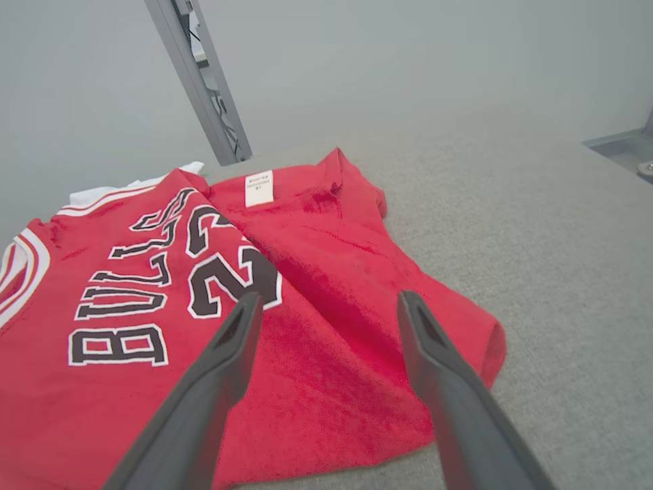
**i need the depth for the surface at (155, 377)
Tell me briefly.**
About 17.1 centimetres from the camera.

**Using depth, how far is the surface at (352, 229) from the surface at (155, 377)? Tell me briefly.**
Around 14.1 centimetres.

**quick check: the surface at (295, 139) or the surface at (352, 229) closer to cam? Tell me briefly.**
The surface at (352, 229) is in front.

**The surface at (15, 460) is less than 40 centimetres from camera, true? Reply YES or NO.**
YES.

